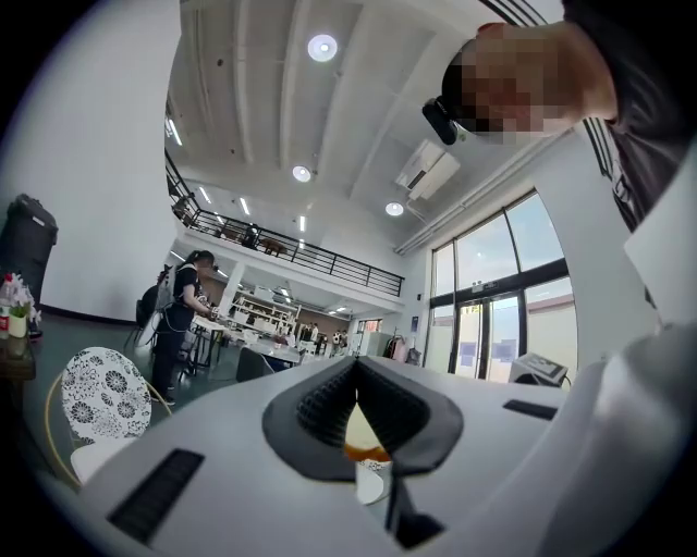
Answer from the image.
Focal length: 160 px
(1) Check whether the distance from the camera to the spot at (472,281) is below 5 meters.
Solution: Yes.
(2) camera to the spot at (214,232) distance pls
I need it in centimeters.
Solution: About 442.0 centimeters.
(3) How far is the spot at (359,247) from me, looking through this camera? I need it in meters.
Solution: About 5.760 meters.
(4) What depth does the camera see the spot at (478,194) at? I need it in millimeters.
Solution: About 3068 millimeters.
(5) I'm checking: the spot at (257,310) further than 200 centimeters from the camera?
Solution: Yes.
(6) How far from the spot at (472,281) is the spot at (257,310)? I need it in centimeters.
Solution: About 565.3 centimeters.
